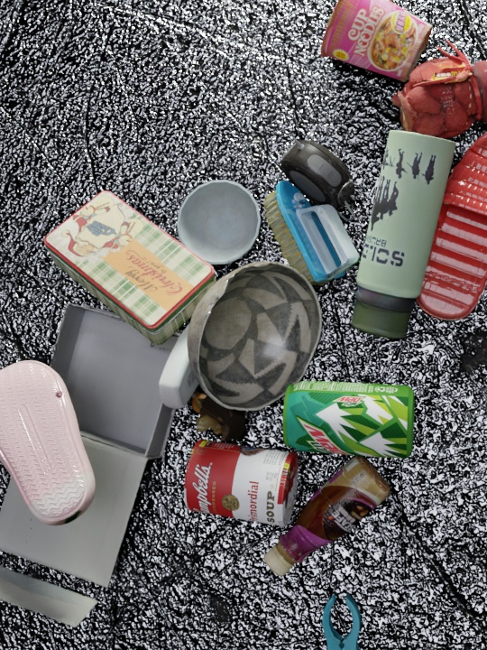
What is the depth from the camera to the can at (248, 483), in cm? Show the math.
Edge pixels: (185, 473), (297, 493)
Physical span parallel to the image plane ≈ 13.4 cm
Span in pixels = √((297 − 185)² + (493 − 473)²) = 114 px
Focal length ≈ 830 px
Distance from the camera = focal length × physical span ÷ span in pixels = 830 × 13.4 ÷ 114 = 97.6 cm
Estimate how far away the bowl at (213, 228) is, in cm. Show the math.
Edge pixels: (218, 180), (218, 265)
Physical span parallel to the image plane ≈ 10.6 cm
Span in pixels = 265 − 180 = 85 px
Distance from the camera = focal length × physical span ÷ span in pixels = 830 × 10.6 ÷ 85 = 103.5 cm
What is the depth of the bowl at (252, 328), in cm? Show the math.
Edge pixels: (254, 262), (253, 410)
Physical span parallel to the image plane ≈ 17.4 cm
Span in pixels = √((254 − 253)² + (410 − 262)²) = 148 px
Distance from the camera = focal length × physical span ÷ span in pixels = 830 × 17.4 ÷ 148 = 97.6 cm
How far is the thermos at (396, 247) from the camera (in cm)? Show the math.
Edge pixels: (423, 134), (374, 334)
Physical span parallel to the image plane ≈ 23.6 cm
Span in pixels = √((423 − 374)² + (334 − 134)²) = 206 px
Distance from the camera = focal length × physical span ÷ span in pixels = 830 × 23.6 ÷ 206 = 95.1 cm
